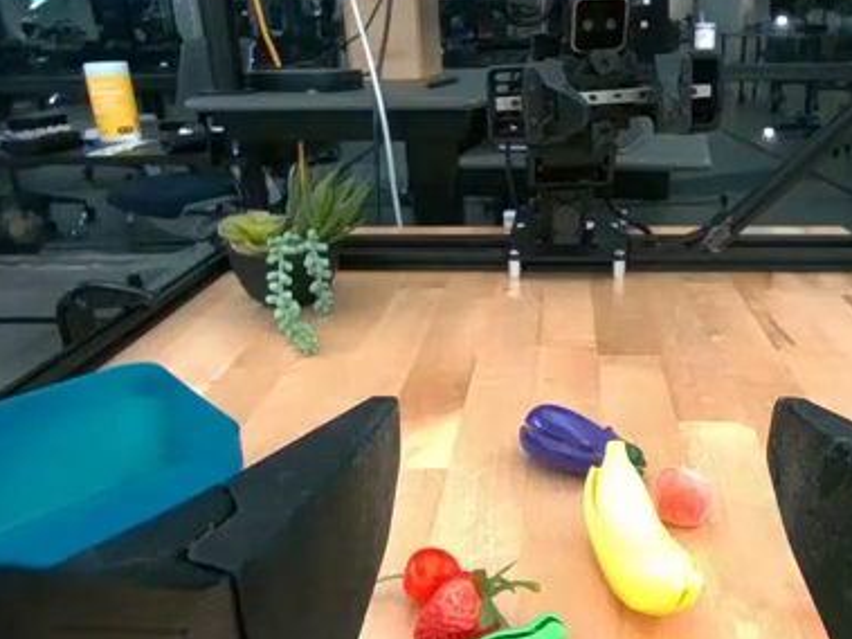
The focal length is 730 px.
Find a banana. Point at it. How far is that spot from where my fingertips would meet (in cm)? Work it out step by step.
Where the fingertips would meet: at (591, 432), depth ≈ 11.0 cm
Banana: at (648, 568), depth ≈ 29.5 cm
Forward = object depth - fingertip depth = 29.5 - 11.0 = 18.5 cm
Right of the fingertips ≈ 4.1 cm
Down from the fingertips ≈ 8.8 cm
Distance = √(forward² + right² + down²) = √(18.5² + 4.1² + 8.8²) = 20.9 cm
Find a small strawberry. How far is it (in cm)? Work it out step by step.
Position in the image: (459, 615)
Edges: (414, 631), (522, 581)
Span in the image = √((522 - 414)² + (631 - 581)²) = 119 px
Actual span ≈ 4.8 cm
Depth = focal length · actual span / span in the image = 730 · 4.8 / 119 = 29.4 cm
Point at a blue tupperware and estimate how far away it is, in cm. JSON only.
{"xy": [25, 478], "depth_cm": 37.7}
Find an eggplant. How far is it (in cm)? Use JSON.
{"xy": [565, 439], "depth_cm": 40.5}
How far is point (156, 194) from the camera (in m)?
2.910
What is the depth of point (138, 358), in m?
0.566
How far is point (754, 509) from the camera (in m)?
0.381
